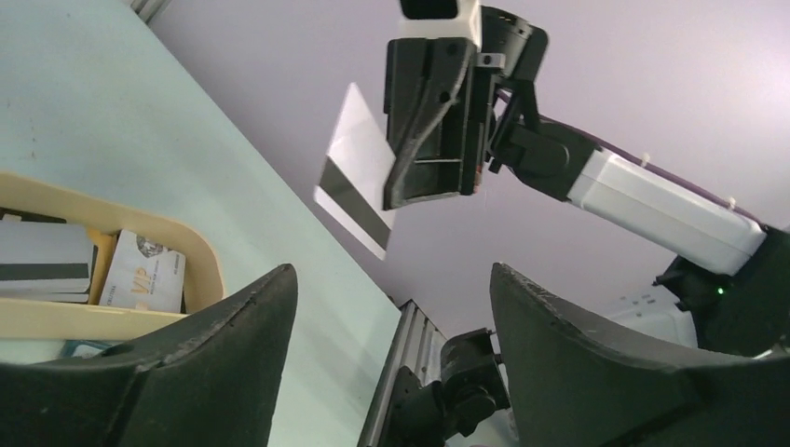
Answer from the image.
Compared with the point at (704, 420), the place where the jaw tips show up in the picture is higher.
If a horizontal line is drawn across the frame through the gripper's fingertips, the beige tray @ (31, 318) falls below it.
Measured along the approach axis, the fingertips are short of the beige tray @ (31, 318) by 2.3 cm.
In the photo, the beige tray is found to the left of the gripper.
